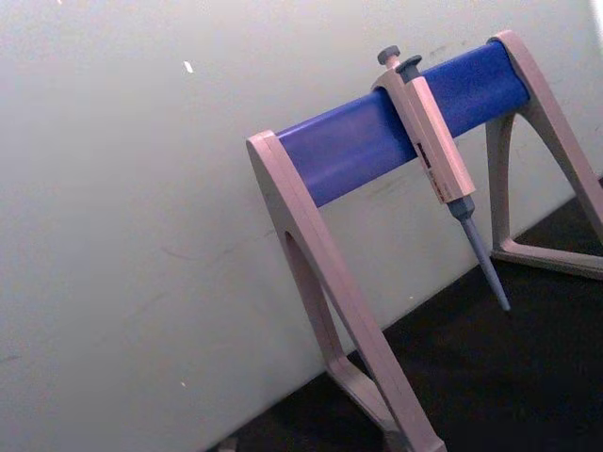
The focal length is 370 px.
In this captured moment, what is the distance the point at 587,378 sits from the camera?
0.726 feet

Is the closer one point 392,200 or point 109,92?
point 109,92

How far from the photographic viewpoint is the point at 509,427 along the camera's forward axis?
212 mm

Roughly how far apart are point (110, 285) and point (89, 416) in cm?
13.7

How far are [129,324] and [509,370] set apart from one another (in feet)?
1.07

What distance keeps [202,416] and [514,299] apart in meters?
0.34

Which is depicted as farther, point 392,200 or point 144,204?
point 392,200

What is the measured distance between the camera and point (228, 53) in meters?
0.34

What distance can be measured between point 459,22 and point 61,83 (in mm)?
405

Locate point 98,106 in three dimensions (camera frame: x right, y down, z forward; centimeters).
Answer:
(-17.3, -9.6, 31.1)

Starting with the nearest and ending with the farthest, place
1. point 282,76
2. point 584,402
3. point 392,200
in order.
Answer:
point 584,402
point 282,76
point 392,200

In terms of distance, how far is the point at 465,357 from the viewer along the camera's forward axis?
0.874 ft

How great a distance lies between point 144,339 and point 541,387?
334mm

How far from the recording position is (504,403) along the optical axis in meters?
0.23

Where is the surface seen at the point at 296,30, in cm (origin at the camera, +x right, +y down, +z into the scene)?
(-0.6, -18.2, 35.3)

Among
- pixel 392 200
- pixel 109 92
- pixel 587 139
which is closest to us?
pixel 109 92

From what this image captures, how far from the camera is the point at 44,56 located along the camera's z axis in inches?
11.46

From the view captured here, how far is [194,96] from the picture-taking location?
0.34m

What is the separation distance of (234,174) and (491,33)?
0.34 m

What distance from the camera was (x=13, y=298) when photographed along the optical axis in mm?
319

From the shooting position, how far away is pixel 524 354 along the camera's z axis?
248 millimetres

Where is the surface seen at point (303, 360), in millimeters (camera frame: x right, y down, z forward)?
(1, 163, 431)

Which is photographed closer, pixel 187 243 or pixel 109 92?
pixel 109 92
